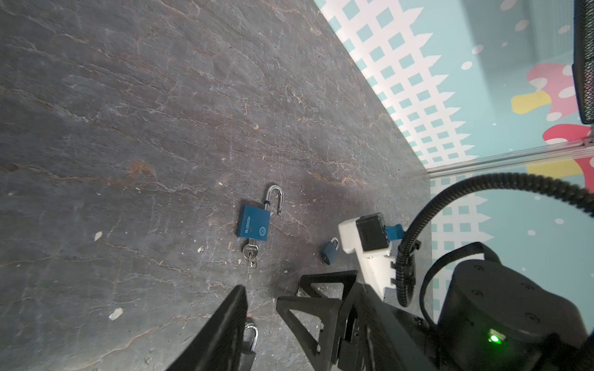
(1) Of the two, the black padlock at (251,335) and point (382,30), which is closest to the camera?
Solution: The black padlock at (251,335)
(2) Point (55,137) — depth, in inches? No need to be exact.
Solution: 6 inches
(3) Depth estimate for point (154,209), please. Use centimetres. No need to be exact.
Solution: 19 centimetres
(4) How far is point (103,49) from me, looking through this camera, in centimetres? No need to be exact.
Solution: 19 centimetres
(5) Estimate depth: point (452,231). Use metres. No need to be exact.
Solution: 0.73 metres
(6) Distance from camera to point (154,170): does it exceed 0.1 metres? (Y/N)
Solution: Y
